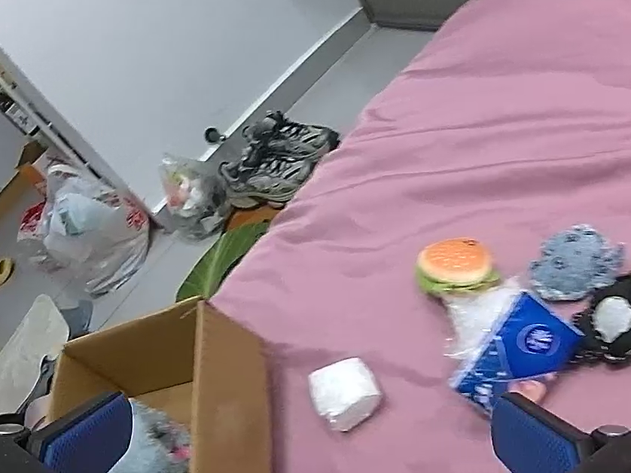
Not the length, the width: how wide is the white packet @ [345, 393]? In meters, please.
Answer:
0.046
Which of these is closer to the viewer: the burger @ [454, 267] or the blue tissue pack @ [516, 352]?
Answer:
blue tissue pack
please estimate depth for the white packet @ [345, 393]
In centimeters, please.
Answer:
35.8
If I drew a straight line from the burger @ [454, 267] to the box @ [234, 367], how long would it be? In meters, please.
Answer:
0.162
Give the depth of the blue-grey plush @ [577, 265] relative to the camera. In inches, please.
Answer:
13.2
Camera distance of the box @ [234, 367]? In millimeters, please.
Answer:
373
